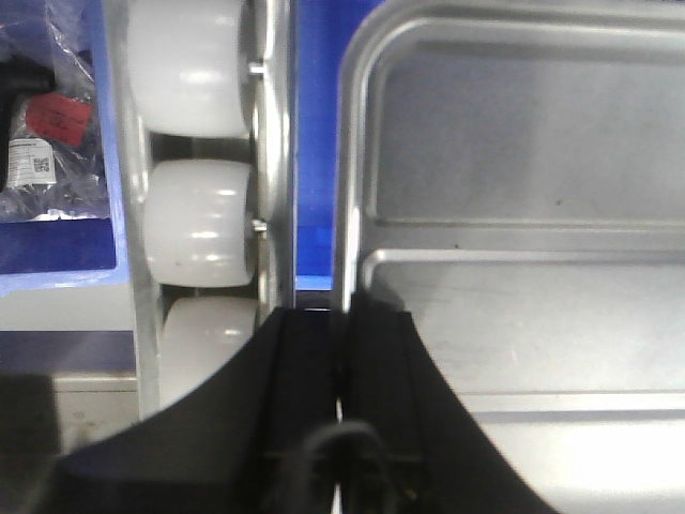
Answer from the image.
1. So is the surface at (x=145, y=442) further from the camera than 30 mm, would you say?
yes
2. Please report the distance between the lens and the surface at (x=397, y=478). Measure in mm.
Estimated at 66 mm.
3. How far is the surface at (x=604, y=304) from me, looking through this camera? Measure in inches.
It's 5.1 in away.
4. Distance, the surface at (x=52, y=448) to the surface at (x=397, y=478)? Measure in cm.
About 15.9 cm, straight-line.
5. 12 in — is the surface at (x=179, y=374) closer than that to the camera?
yes
